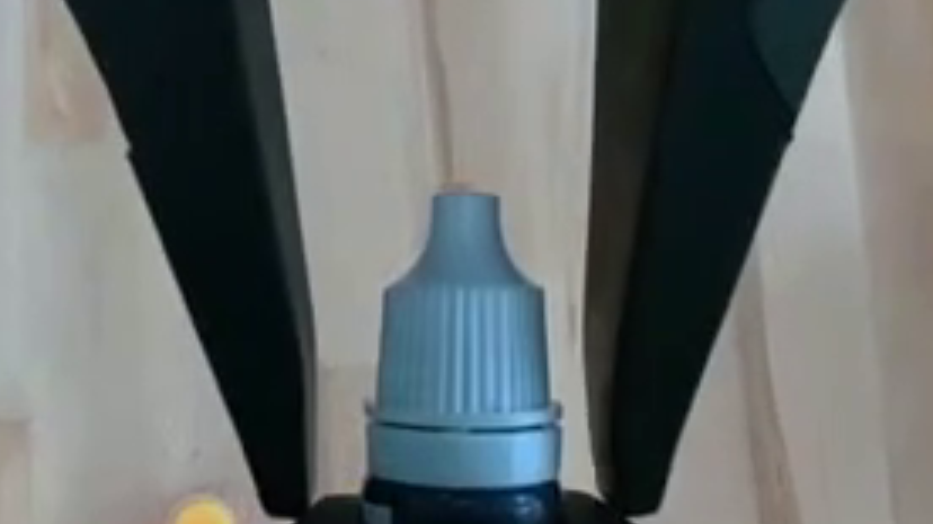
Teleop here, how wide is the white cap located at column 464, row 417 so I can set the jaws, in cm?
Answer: 1.4 centimeters
